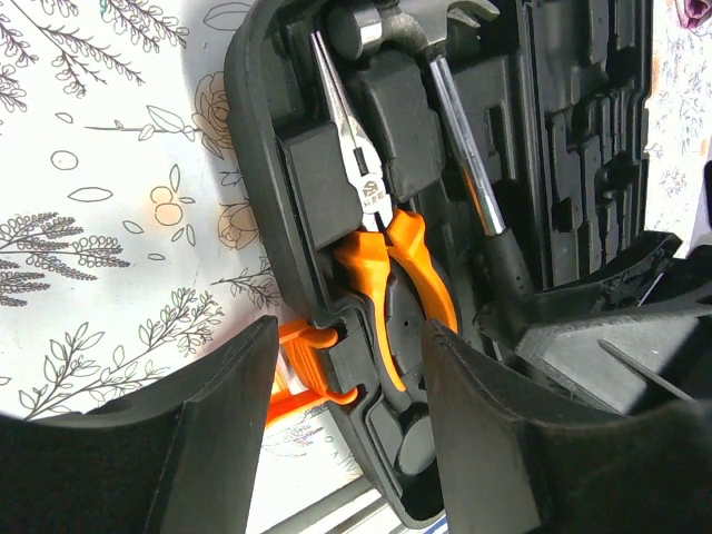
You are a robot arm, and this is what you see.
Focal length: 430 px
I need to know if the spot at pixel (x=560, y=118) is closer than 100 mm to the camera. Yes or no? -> no
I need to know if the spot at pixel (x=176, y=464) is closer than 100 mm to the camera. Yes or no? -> yes
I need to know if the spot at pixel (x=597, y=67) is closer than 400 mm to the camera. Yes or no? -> yes
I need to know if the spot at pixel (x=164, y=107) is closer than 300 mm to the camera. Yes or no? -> yes
